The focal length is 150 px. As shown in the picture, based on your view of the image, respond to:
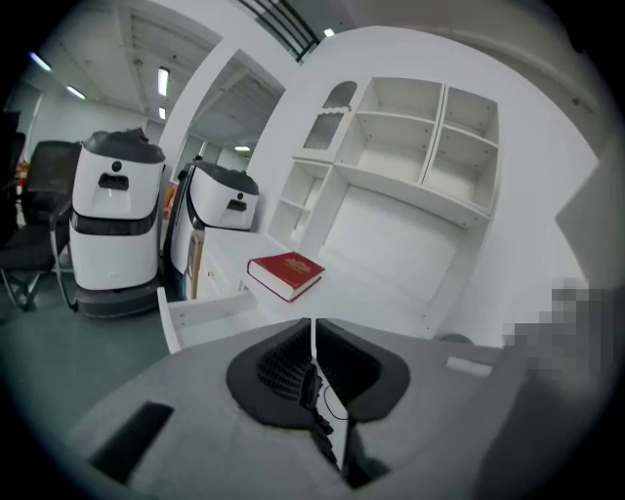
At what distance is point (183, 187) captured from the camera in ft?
2.824

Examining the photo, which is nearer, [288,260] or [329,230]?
[288,260]

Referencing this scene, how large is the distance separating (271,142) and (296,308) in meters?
1.612

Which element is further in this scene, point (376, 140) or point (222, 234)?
point (376, 140)

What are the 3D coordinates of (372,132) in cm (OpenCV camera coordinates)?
(34.1, -66.6, 69.1)

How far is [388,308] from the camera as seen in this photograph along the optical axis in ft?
1.933

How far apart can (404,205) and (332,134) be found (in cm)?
53.9

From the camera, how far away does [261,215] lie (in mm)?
1310

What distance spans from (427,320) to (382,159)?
89.5 centimetres

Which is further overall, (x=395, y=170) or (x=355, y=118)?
(x=395, y=170)

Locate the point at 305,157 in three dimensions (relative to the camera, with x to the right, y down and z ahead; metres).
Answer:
(-0.046, -0.494, 0.737)

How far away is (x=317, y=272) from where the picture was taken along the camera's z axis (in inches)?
21.54

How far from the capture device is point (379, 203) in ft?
2.565

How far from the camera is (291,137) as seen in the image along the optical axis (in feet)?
3.809

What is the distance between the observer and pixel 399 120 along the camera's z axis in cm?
50.2

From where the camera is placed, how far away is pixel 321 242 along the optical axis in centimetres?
92.9

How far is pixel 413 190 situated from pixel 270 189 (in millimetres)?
1120

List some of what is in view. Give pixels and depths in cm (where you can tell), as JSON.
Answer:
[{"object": "drawer", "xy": [210, 311], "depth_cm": 33.0}, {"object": "umbrella", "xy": [314, 393]}]
